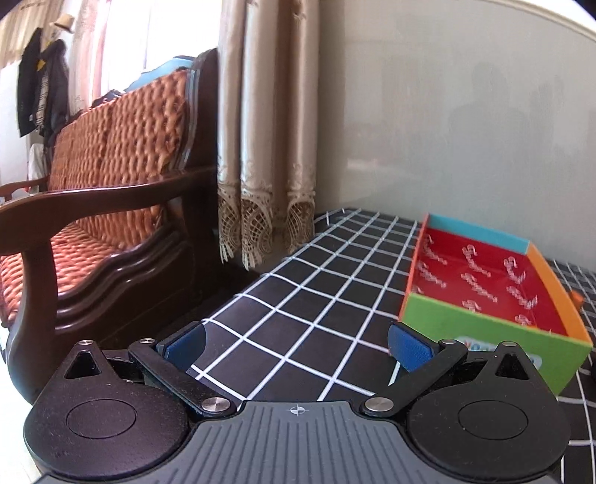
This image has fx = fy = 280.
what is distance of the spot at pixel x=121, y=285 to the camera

49.7 centimetres

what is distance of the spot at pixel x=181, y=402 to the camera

6.2 centimetres

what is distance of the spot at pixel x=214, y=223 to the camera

64.6 centimetres

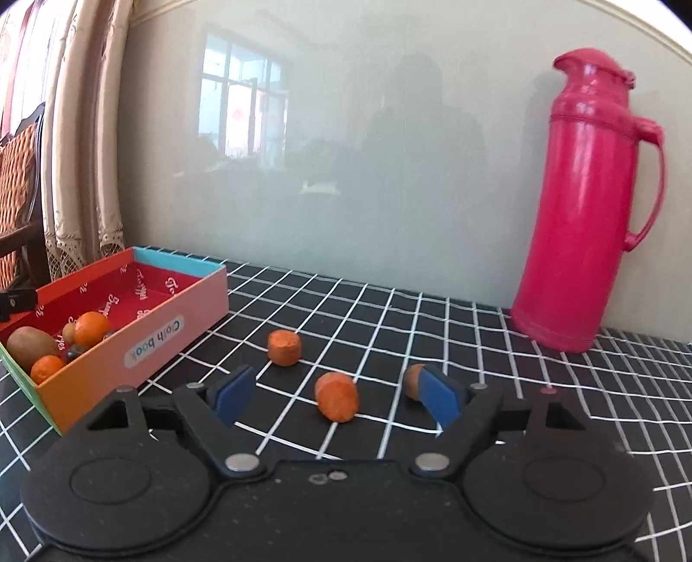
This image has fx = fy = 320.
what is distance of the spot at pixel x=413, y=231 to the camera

45.7 centimetres

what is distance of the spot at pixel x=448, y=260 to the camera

45.6 centimetres

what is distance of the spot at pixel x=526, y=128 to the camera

35.1 centimetres

